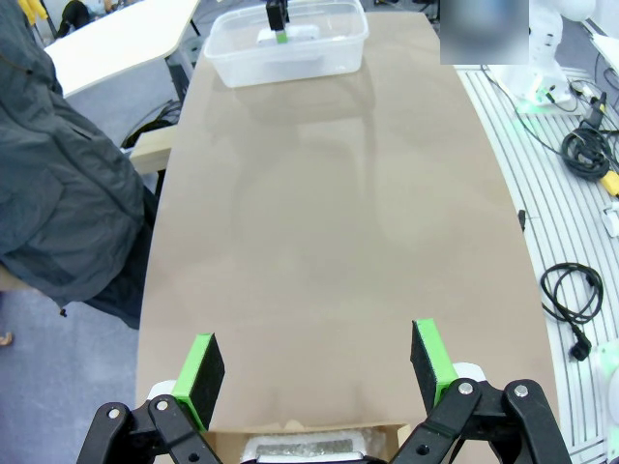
Q1. How far is pixel (17, 305) beyond pixel (157, 302) as seen from the camera (cm)? Number only.
A1. 109.4

Q2. Say the depth of pixel (404, 372). Report lengths in cm. Number only.
A2. 41.6

Q3. What's the camera's distance to pixel (497, 153) (cm)? Number only.
A3. 71.2

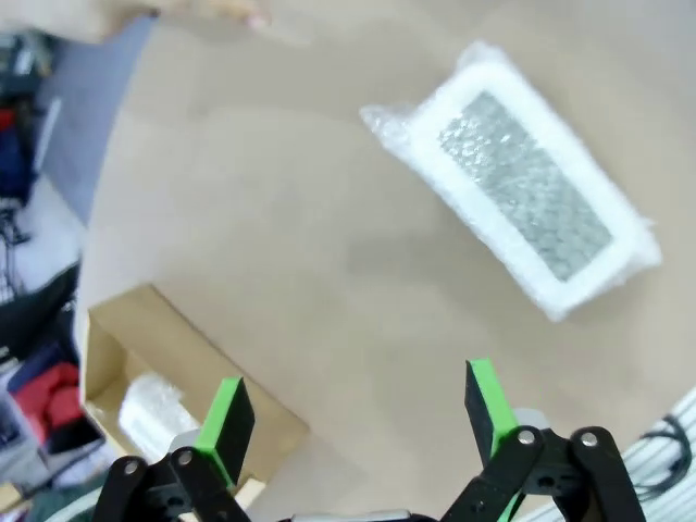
Q4. How far is pixel (42, 247) beyond pixel (625, 377) as seen from the camera (cm)? Number only.
A4. 199.8

Q5. Say the depth of pixel (164, 121). Report lengths in cm. Number only.
A5. 33.7

Q6. What's the camera's distance to pixel (396, 70) (cm)? Number only.
A6. 25.2

